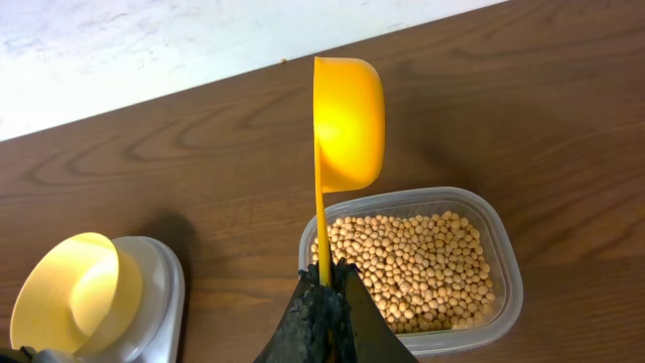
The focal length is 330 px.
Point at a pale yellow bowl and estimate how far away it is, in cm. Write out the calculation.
Pixel: (79, 297)
Edge pixels: (22, 286), (139, 301)
Apparent span = sqrt((139 - 22)^2 + (301 - 286)^2) = 118 px
Physical span ≈ 11.8 cm
Distance from the camera = focal length * physical span / apparent span = 330 * 11.8 / 118 = 33.0 cm
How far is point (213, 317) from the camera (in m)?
0.342
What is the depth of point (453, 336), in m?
0.219
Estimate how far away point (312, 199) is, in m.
0.377
